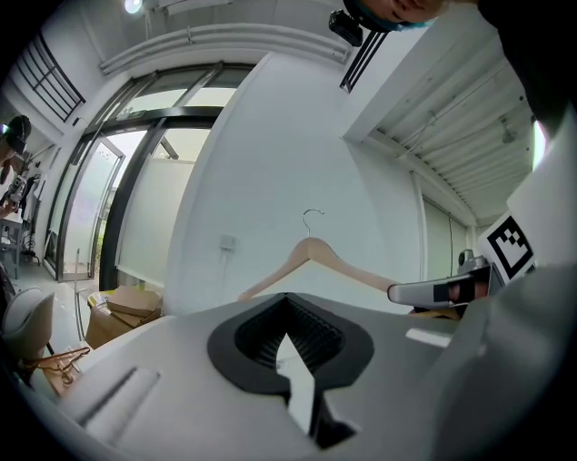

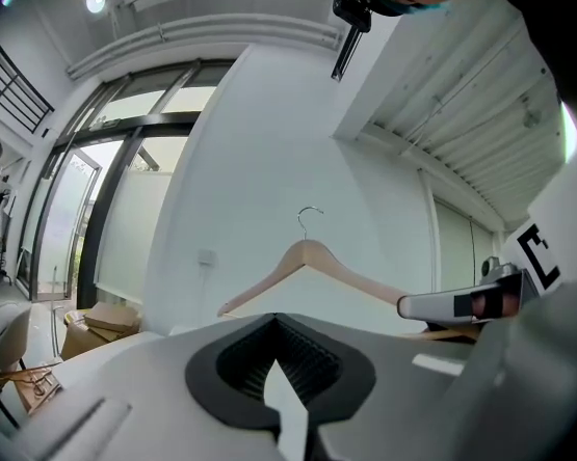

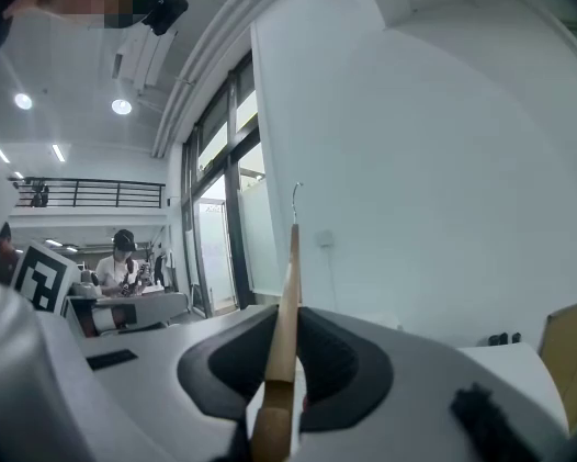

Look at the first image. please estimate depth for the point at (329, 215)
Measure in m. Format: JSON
{"estimate_m": 0.998}
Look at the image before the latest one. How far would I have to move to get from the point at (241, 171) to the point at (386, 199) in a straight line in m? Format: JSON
{"estimate_m": 1.243}
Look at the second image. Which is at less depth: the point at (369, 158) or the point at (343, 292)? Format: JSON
{"estimate": "point at (343, 292)"}
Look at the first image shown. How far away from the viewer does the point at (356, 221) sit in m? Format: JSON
{"estimate_m": 1.043}
